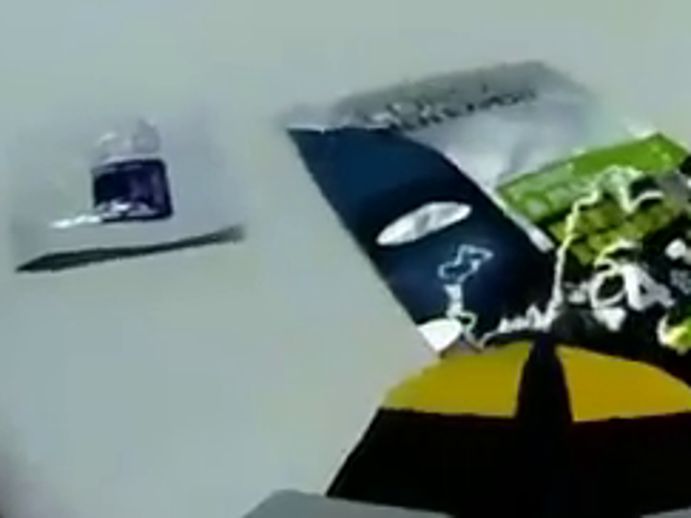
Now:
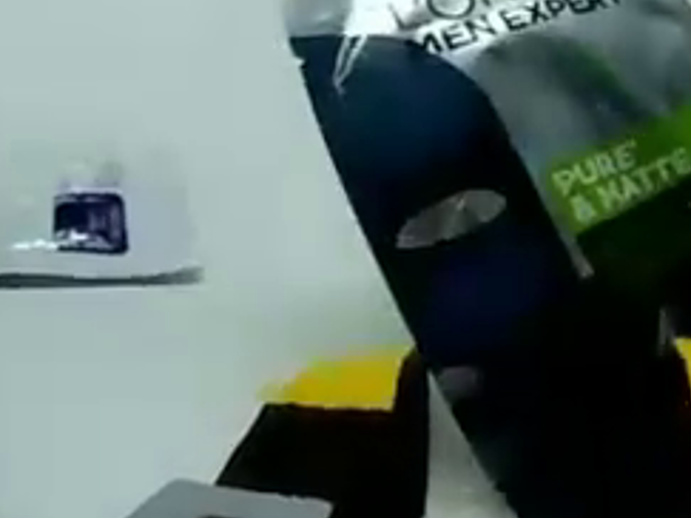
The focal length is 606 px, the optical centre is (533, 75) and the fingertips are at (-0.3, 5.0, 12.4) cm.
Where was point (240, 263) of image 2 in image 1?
[289, 213]
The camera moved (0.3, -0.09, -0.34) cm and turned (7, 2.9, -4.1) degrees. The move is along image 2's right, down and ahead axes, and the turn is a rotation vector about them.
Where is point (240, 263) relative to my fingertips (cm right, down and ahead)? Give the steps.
Same point in image 1: (289, 213)
Lens distortion: too large to triangulate
Depth ≈ 14.6 cm
Right of the camera ≈ -8.0 cm
Down from the camera ≈ 5.1 cm
Offset = (right, down, depth) − fingertips = (-8.0, 5.1, 14.6) − (-0.3, 5.0, 12.4) = (-7.7, 0.1, 2.2) cm
Is that point where the fingertips would close? no
